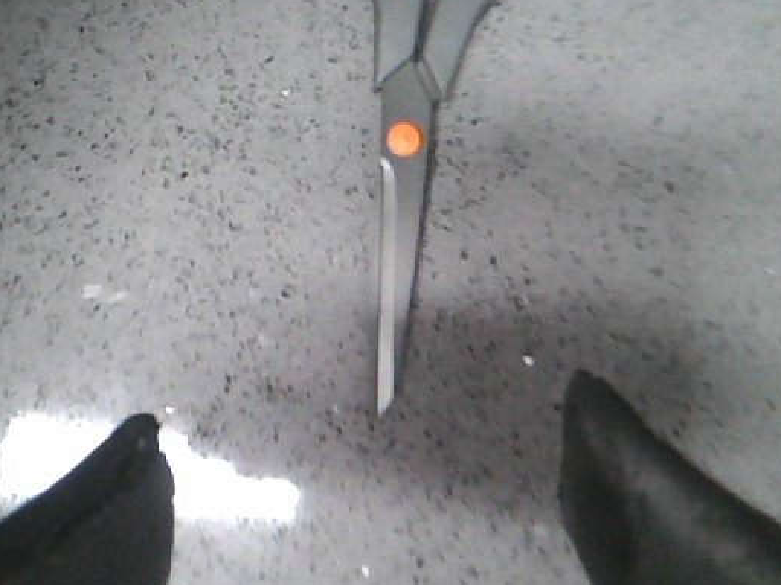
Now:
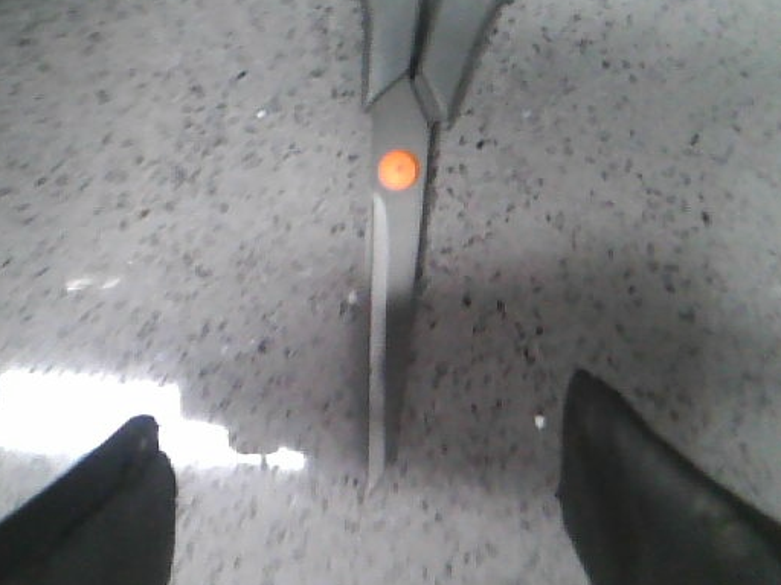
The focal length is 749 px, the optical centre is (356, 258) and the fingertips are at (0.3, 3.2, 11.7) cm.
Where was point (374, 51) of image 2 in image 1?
[383, 39]
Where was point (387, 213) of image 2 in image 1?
[395, 177]
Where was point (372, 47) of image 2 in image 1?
[382, 37]
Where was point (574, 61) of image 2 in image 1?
[553, 54]
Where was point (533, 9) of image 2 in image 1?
[517, 11]
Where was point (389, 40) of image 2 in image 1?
[396, 31]
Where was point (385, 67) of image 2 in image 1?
[392, 53]
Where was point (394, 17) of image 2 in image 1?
[400, 12]
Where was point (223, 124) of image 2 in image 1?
[253, 100]
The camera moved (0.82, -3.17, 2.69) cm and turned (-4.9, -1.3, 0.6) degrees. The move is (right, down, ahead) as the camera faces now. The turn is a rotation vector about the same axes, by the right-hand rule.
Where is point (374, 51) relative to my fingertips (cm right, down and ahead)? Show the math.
Match in image 1: (383, 39)
Lens distortion: small
Without the rotation = (383, 39) rotated by (4.9, 1.3, -0.6) degrees = (398, -33)
Parallax in y = -33 - 51 = -84 px
Pixels from centre = -33 - 258 = -291 px
Depth = (focal length * move down - pixels from centre * move ahead) / parallax = (749 * (-3.17) - (-291) * 2.69) / (-84) = (-2374.33 - (-782.79)) / (-84) = -1591.54 / (-84) = 18.9 cm
Right of the camera = (x - centre x) * depth / focal length = (374 - 356) * 18.9 / 749 = 0.5 cm
Down from the camera = (y - centre y) * depth / focal length = (51 - 258) * 18.9 / 749 = -5.2 cm
From the fingertips = (right, down, depth) - fingertips = (0.5, -5.2, 18.9) - (0.3, 3.2, 11.7) = (0.2, -8.4, 7.2) cm
Would the fingertips close on that exact spot? no
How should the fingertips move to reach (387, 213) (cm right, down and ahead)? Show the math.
Match in image 1: (395, 177)
Lens distortion: small
Without the rotation = (395, 177) rotated by (4.9, 1.3, -0.6) degrees = (411, 111)
Parallax in y = 111 - 213 = -102 px
Pixels from centre = 111 - 258 = -147 px
Depth = (focal length * move down - pixels from centre * move ahead) / parallax = (749 * (-3.17) - (-147) * 2.69) / (-102) = (-2374.33 - (-395.43)) / (-102) = -1978.9 / (-102) = 19.4 cm
Right of the camera = (x - centre x) * depth / focal length = (387 - 356) * 19.4 / 749 = 0.8 cm
Down from the camera = (y - centre y) * depth / focal length = (213 - 258) * 19.4 / 749 = -1.2 cm
From the fingertips = (right, down, depth) - fingertips = (0.8, -1.2, 19.4) - (0.3, 3.2, 11.7) = (0.5, -4.4, 7.7) cm
Would the fingertips close on that exact spot? no
